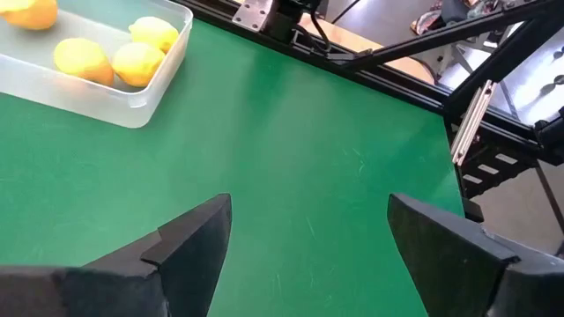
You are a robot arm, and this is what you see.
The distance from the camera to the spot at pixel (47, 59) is 359 mm.
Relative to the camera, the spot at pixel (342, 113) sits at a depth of 476 mm.
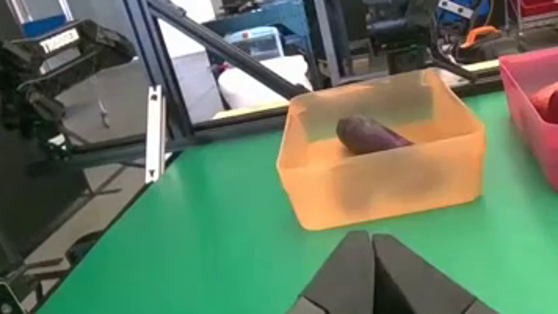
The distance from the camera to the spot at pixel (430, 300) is 72 mm.
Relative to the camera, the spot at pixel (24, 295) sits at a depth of 467 mm.
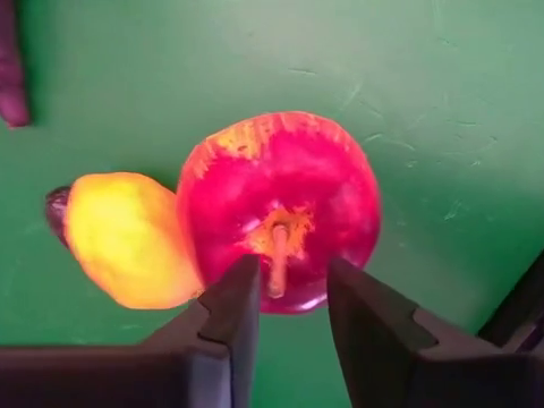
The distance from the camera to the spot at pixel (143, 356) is 34 mm.
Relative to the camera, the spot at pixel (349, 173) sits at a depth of 115 mm.
